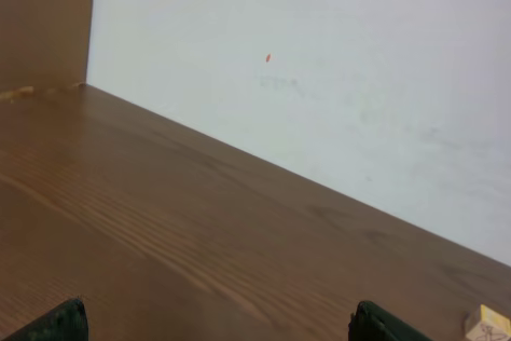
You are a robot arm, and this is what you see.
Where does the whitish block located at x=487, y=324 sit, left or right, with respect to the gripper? right
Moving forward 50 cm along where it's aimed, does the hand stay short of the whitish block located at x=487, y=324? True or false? false
